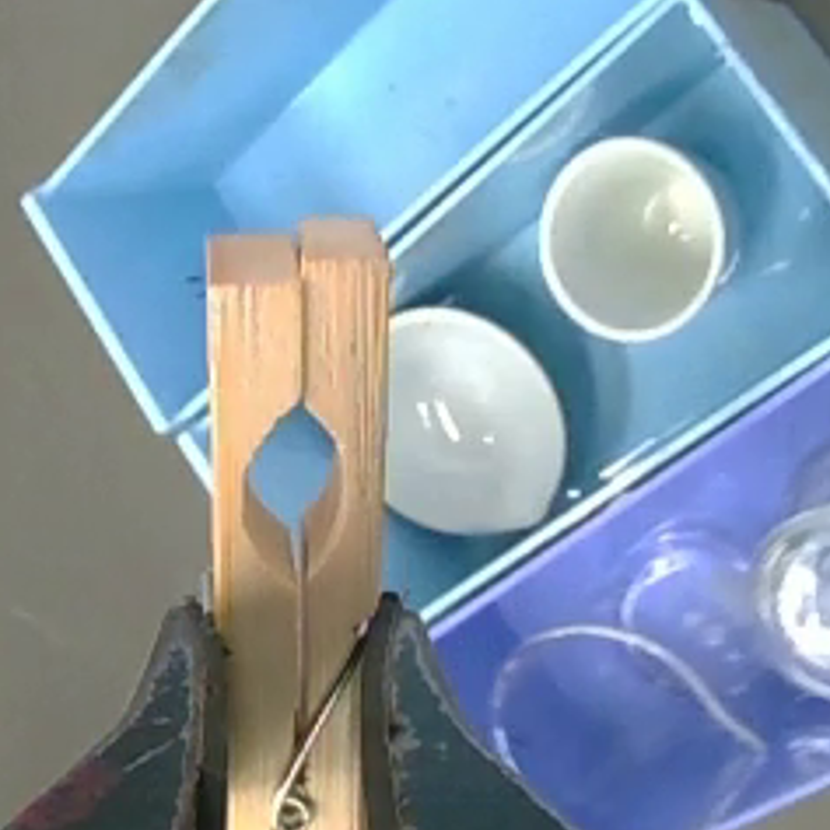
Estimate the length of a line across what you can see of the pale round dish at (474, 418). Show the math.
Real span ≈ 6.1 cm
Edge pixels: (476, 316), (476, 534)
Span in the image = 534 - 316 = 218 px
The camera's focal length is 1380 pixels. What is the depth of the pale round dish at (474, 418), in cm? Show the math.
Distance from the camera = focal length × real span / span in the image = 1380 × 6.1 / 218 = 38.6 cm
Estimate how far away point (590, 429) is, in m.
0.370
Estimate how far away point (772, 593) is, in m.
0.263
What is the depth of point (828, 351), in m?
0.265
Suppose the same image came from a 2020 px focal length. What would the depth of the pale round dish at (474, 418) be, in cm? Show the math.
Distance from the camera = focal length × real span / span in the image = 2020 × 6.1 / 218 = 56.5 cm
